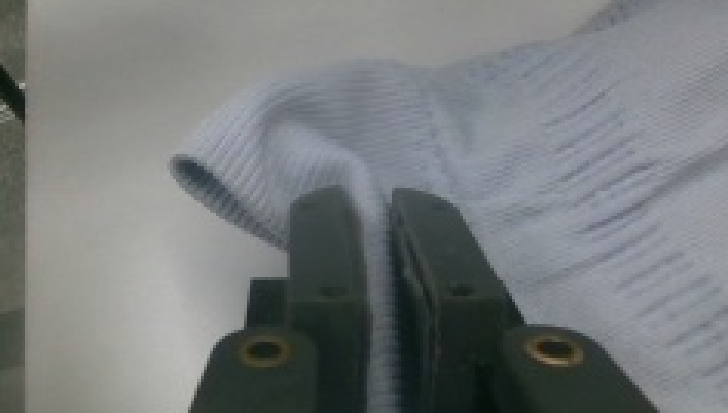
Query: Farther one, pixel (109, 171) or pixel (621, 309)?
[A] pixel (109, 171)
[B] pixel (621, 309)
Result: A
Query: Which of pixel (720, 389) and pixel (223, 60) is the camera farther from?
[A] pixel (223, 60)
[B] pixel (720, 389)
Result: A
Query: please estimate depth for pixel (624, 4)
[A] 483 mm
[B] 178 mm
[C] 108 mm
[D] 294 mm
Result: B
